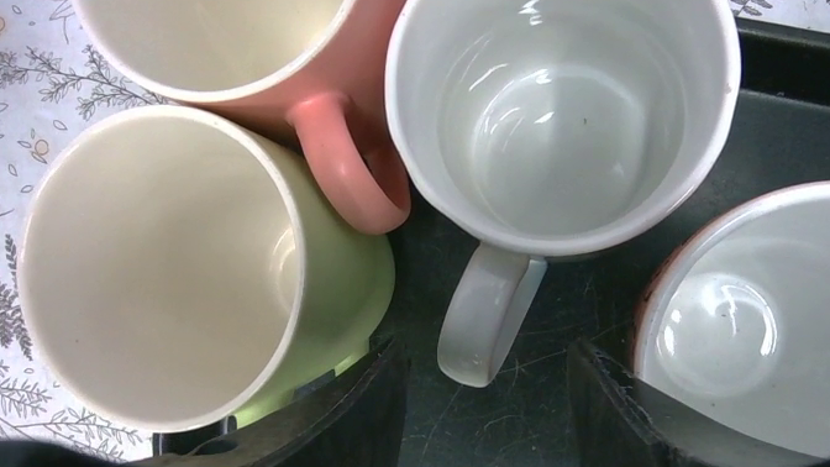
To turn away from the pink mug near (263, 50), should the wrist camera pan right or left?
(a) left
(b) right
(b) right
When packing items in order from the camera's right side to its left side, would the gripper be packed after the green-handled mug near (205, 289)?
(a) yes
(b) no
(b) no
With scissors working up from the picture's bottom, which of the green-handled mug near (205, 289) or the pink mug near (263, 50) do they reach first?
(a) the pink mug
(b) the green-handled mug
(b) the green-handled mug
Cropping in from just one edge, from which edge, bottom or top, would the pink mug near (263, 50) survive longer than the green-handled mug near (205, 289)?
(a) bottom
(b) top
(a) bottom
